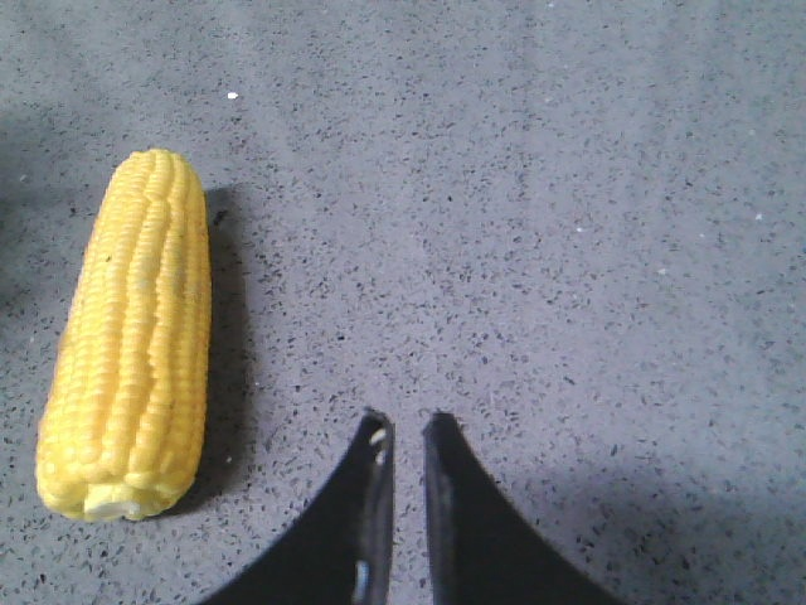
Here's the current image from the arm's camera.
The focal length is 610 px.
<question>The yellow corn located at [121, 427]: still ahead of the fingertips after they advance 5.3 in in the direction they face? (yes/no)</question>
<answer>no</answer>
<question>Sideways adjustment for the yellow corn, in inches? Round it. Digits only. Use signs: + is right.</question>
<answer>-3</answer>
